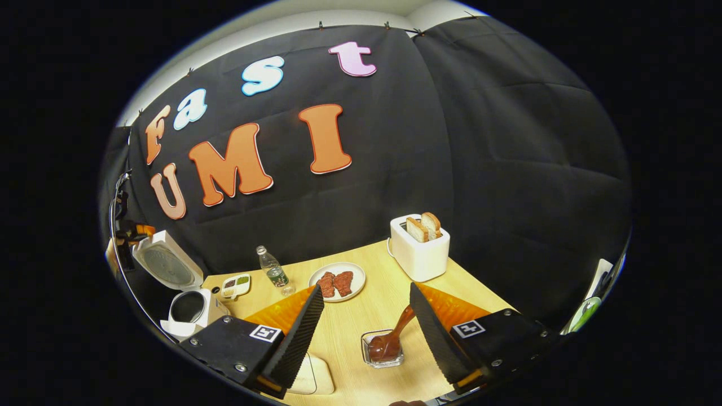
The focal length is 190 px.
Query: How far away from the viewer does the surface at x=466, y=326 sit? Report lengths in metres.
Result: 0.061 m
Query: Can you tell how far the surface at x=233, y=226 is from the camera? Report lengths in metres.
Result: 0.635 m
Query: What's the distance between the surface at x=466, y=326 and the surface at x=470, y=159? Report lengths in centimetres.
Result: 78.2 cm
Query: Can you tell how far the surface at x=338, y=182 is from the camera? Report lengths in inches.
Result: 27.5 in
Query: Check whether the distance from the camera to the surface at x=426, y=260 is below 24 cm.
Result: nope
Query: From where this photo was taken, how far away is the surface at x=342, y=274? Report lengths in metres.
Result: 0.580 m
